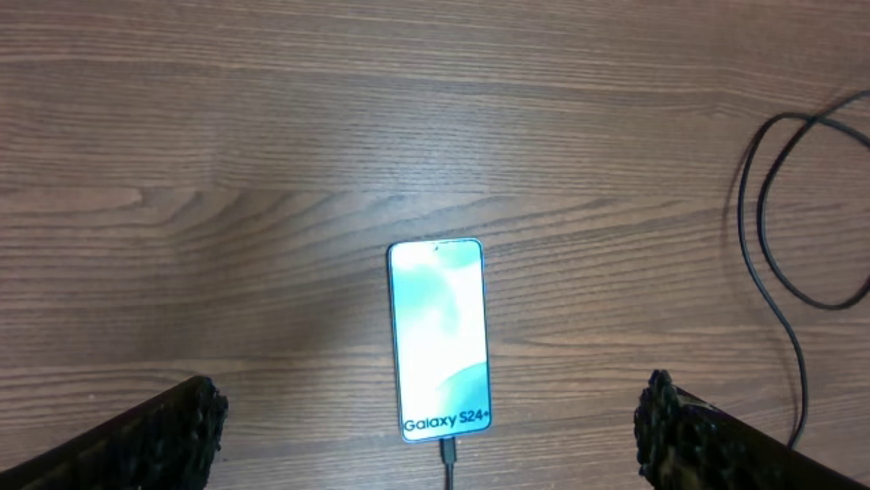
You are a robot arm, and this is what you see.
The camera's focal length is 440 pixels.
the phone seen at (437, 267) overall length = 6.1 inches
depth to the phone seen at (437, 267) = 13.7 inches
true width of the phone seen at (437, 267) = 2.9 inches
